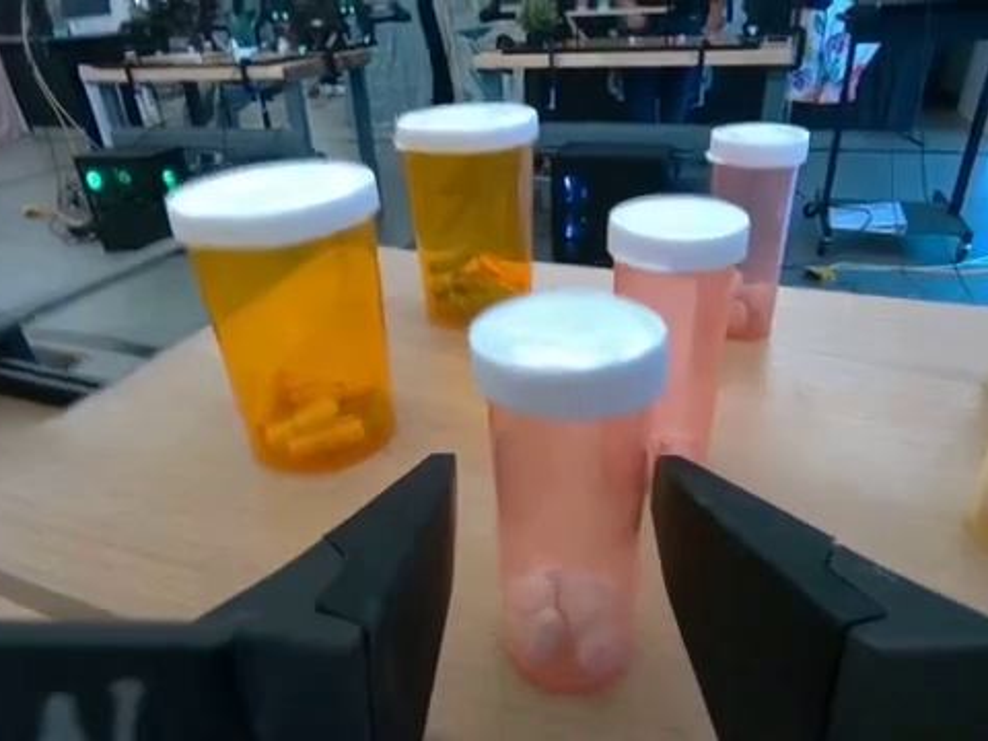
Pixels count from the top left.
If grasping right here misses the yellowish bottle at (274, 223), was the gripper too far to the left or right in the camera view?
Right.

After the wrist spins the camera 360 degrees about its viewing axis, where does the pink-red medicine bottle at (758, 151) appear, right or left?
Right.

Which direction would be a mistaken instruction for sliding from the pink bottle at (567, 346) over to the pink-red medicine bottle at (758, 151) in this image, right or left?
Left.

If the arm jogs its gripper a bit to the left in the camera image, does that move it toward or away from the yellowish bottle at (274, 223)?
Toward.

Suppose a laser rangefinder on the camera measures both. Which reflection returns sooner, the pink bottle at (567, 346) or the yellowish bottle at (274, 223)?
The pink bottle.

